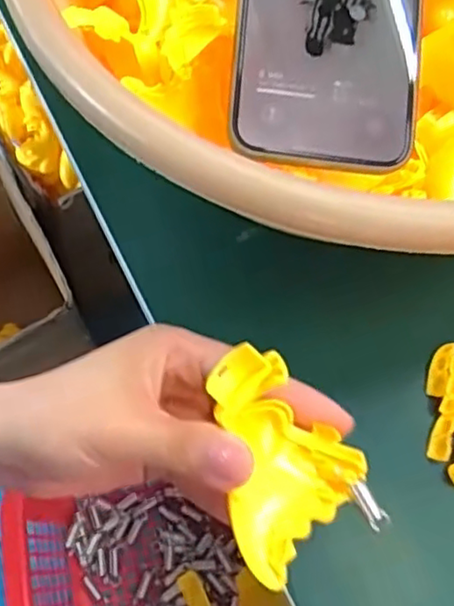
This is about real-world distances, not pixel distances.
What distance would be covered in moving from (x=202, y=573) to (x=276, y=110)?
0.983 ft

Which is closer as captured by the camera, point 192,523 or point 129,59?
point 129,59

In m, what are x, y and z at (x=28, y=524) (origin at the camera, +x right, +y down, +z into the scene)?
(-0.116, 0.128, 0.377)

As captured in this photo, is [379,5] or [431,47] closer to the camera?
[379,5]

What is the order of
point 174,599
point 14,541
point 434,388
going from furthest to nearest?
point 174,599
point 14,541
point 434,388

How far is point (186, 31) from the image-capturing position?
0.842ft

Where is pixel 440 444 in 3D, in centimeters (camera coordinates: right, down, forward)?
(10.1, 6.7, 31.6)

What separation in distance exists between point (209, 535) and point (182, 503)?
0.026 meters

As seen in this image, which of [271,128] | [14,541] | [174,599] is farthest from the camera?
[174,599]

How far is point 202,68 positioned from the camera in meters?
0.281

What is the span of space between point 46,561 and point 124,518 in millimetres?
59

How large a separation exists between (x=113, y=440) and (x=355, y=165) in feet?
0.475

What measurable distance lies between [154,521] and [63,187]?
0.497 m

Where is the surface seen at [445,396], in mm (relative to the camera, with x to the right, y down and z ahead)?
(105, 45, 319)

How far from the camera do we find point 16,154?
775 mm

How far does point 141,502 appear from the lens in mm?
438

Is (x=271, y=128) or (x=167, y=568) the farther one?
(x=167, y=568)

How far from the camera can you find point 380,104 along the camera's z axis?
10.60 inches

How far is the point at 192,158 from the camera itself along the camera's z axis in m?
0.225

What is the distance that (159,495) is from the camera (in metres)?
0.440

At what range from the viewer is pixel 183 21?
0.254 m

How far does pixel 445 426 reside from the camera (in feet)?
1.044

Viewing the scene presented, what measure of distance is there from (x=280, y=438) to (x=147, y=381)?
0.056m
